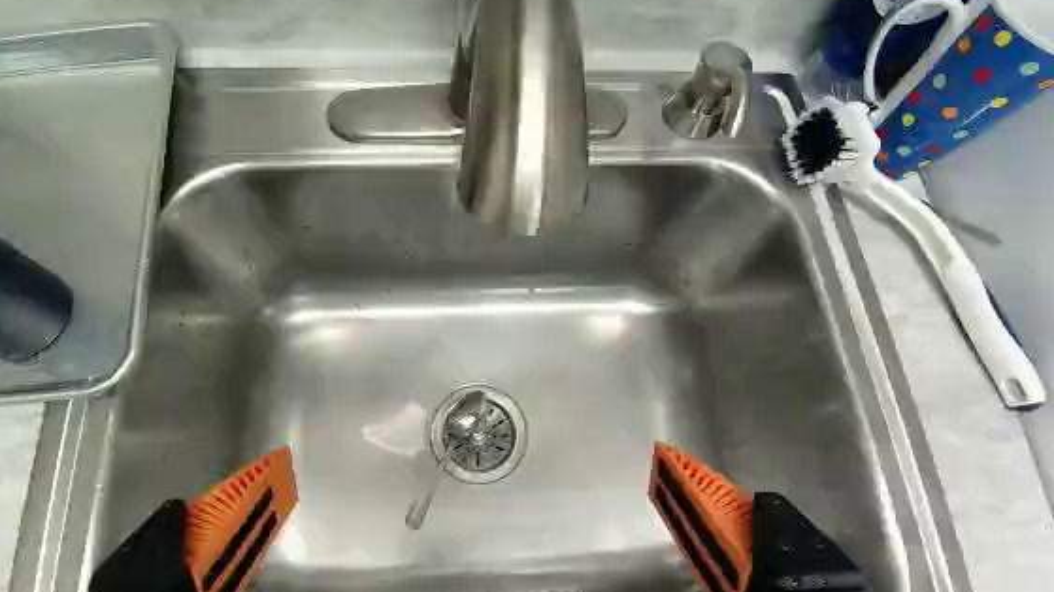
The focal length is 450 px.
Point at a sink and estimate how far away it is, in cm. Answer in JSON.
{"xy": [694, 323], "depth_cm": 52.5}
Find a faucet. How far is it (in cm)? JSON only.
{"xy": [527, 87], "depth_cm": 15.7}
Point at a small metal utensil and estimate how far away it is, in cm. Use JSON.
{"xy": [447, 460], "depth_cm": 51.3}
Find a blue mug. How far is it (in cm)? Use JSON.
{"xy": [970, 87], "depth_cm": 30.4}
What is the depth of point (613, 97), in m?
0.41
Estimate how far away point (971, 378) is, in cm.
34.6
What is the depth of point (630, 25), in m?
0.41
